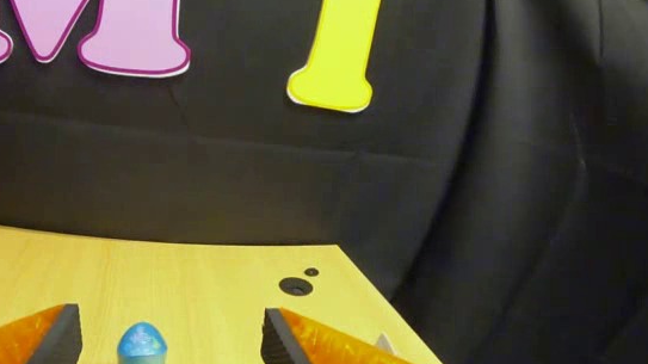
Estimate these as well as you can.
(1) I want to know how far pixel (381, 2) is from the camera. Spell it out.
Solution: Fifty-seven centimetres.
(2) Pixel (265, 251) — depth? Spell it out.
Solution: Sixty-nine centimetres.
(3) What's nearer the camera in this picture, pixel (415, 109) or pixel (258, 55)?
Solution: Pixel (258, 55).
